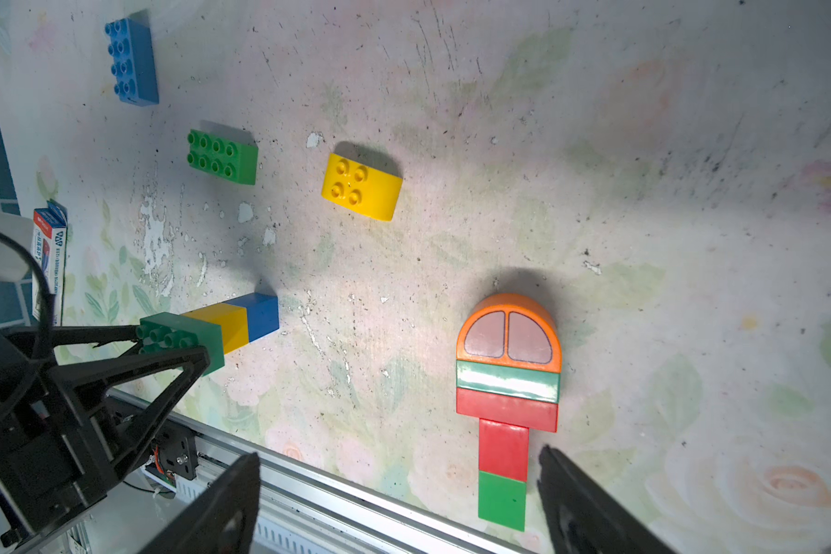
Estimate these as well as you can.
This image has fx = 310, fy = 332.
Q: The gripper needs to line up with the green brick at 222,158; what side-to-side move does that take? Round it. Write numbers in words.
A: Left fifteen centimetres
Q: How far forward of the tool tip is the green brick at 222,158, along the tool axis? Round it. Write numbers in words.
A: Twenty-three centimetres
